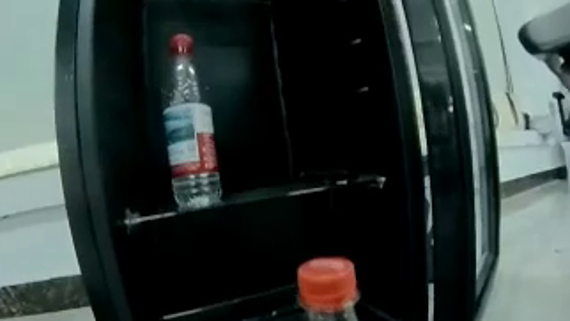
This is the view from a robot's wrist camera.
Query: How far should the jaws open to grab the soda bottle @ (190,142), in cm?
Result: Around 5.8 centimetres.
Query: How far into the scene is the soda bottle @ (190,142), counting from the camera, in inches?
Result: Around 12.2 inches.
